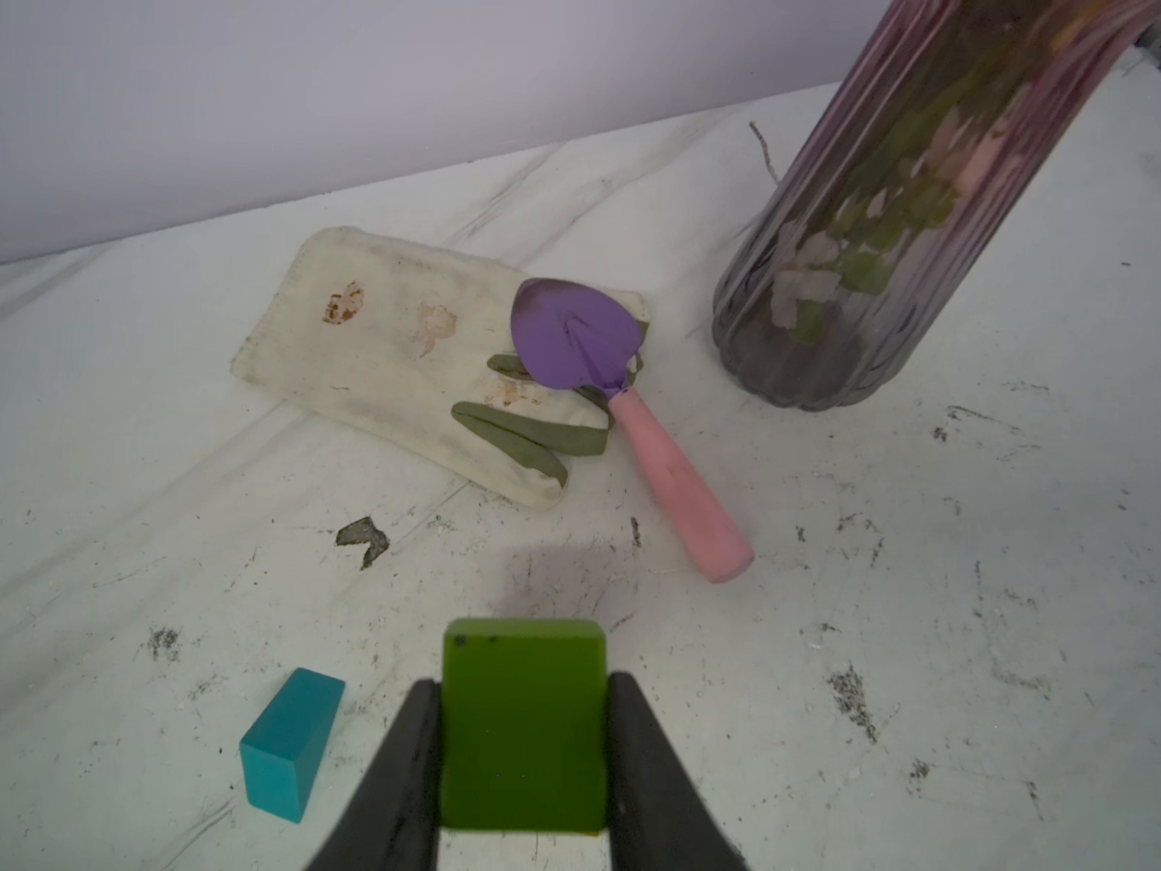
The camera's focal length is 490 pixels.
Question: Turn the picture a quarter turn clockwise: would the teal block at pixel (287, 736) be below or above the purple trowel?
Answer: Above.

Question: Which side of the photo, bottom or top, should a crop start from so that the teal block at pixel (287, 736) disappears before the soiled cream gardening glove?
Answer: Bottom.

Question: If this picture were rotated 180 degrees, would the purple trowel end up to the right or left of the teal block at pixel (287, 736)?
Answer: Left.

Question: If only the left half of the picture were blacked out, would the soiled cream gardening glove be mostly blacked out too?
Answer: Yes.

